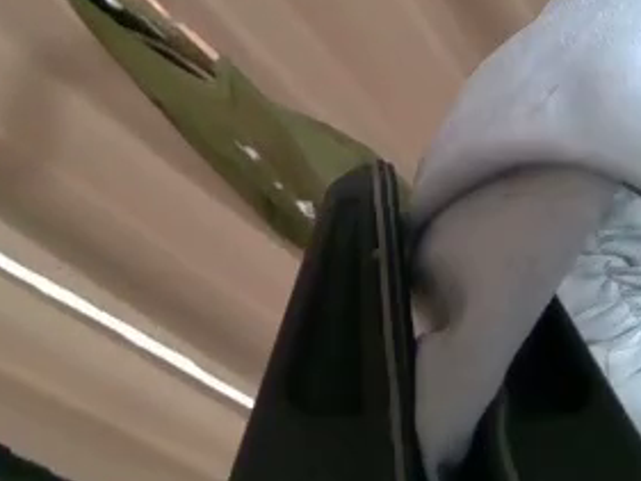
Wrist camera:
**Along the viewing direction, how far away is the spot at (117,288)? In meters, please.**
0.829 meters

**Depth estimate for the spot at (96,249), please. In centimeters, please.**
80.1 centimeters

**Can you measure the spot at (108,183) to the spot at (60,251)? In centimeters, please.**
8.6 centimeters

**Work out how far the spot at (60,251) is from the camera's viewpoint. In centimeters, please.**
77.6 centimeters

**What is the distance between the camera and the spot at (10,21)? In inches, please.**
26.7 inches

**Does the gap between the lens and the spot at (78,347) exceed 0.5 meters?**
Yes

